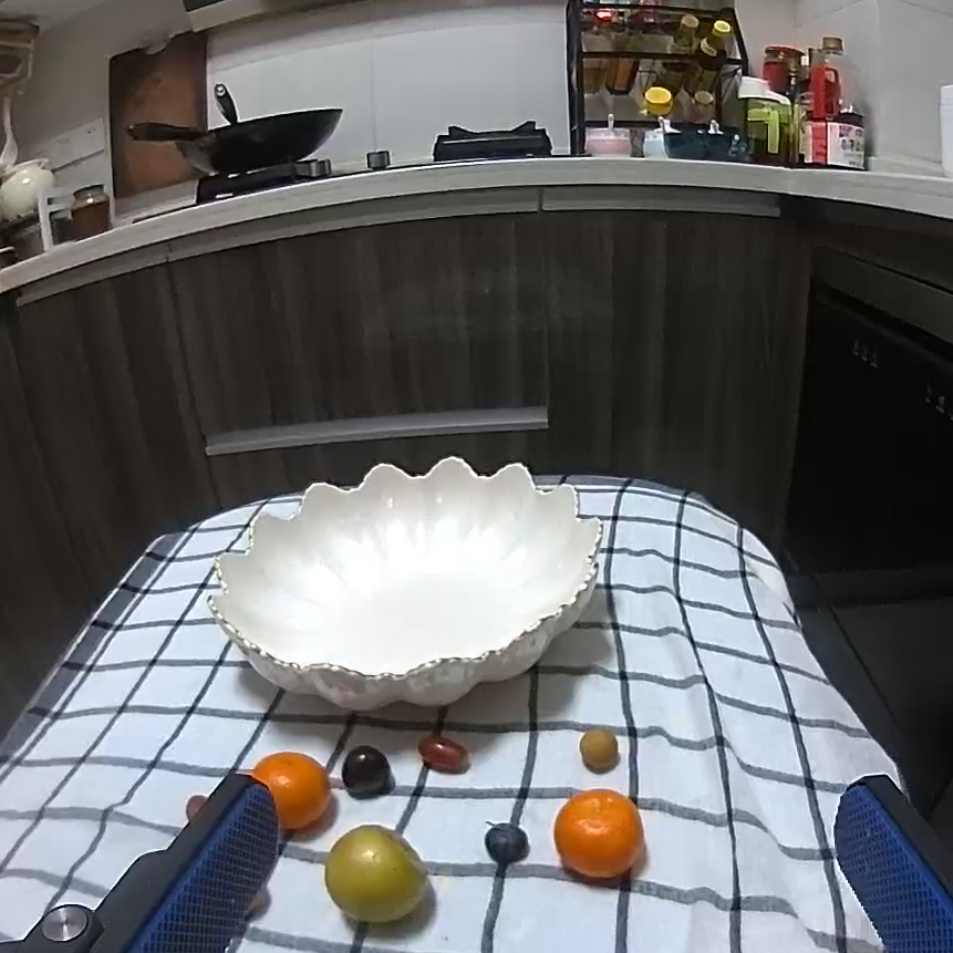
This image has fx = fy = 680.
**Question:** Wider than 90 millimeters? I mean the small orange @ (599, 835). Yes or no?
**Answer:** no

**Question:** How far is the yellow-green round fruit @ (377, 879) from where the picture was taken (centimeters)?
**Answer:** around 27.1 centimeters

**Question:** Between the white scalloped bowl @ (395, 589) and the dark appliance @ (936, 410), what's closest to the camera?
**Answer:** the white scalloped bowl

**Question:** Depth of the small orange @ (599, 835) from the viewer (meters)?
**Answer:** around 0.300 meters

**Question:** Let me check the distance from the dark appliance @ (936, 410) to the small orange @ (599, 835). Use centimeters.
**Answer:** around 56.8 centimeters

